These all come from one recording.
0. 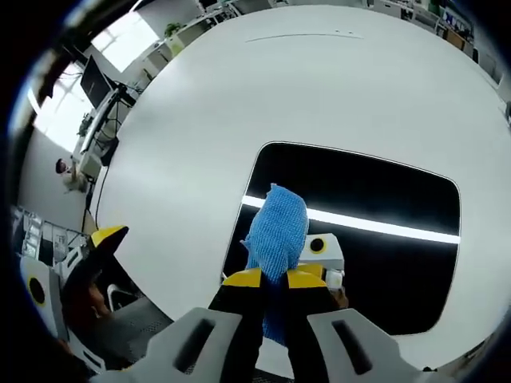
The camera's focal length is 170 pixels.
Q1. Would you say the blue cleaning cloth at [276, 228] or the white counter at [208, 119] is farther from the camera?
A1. white counter

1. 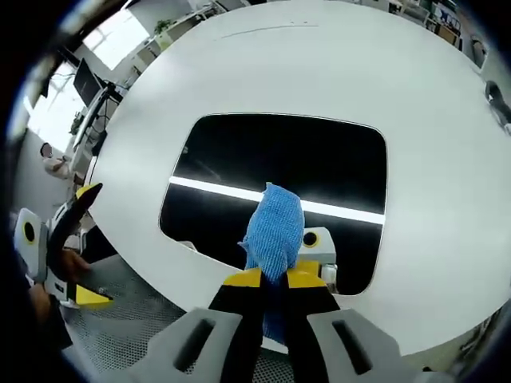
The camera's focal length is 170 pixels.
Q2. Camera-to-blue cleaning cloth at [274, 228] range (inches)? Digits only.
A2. 4.2

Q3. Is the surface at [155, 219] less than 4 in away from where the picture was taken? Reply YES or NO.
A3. NO

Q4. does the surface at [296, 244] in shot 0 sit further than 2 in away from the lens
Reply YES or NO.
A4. YES

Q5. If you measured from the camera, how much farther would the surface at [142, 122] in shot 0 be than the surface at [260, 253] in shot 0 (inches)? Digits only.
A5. 8.6

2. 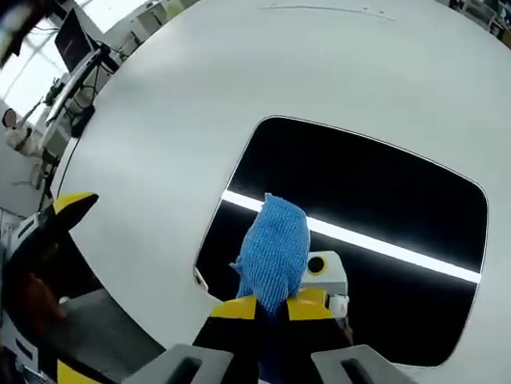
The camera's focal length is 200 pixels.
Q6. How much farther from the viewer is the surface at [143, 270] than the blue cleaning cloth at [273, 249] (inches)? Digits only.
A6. 2.5

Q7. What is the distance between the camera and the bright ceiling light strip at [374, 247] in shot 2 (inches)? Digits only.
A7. 4.7

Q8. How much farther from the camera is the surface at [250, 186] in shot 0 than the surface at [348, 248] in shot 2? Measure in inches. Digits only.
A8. 1.5

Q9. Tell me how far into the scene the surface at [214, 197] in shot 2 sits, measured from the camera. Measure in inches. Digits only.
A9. 6.8

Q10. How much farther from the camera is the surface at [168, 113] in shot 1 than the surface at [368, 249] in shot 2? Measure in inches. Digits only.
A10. 4.9

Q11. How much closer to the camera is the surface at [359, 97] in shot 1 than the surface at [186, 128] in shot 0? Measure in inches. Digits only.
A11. 3.0

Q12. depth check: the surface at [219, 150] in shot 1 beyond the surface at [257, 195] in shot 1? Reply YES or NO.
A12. YES

